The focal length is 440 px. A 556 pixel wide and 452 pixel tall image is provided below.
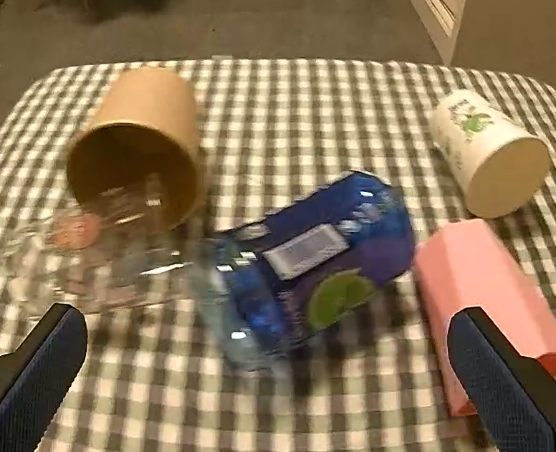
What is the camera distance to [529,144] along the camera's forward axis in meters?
0.253

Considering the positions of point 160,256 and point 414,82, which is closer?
point 160,256

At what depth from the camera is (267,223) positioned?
8.28 inches

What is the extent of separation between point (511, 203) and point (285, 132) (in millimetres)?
186

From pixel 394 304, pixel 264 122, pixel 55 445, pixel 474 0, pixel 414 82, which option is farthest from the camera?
pixel 474 0

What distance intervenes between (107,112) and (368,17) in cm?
161.8

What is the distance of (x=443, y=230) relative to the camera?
0.770 feet

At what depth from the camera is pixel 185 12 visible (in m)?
1.605

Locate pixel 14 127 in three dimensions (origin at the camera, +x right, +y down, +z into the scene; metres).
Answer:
(-0.248, -0.088, 0.354)

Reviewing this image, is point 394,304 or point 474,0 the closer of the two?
point 394,304

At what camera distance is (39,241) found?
20.8cm

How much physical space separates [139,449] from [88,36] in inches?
67.26

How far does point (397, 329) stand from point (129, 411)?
155 mm

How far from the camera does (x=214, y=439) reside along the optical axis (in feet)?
0.668

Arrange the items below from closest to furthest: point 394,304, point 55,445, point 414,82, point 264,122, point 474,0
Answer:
point 55,445 < point 394,304 < point 264,122 < point 414,82 < point 474,0

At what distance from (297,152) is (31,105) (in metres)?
0.269

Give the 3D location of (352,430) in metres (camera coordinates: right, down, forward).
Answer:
(0.039, 0.107, 0.209)

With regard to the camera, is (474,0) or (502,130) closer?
(502,130)

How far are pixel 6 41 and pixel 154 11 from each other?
0.687 metres

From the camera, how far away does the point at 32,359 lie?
0.260 ft

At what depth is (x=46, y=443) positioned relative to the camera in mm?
192

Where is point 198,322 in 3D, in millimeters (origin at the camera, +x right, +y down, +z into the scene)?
(-45, 56, 246)

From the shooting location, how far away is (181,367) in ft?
0.743
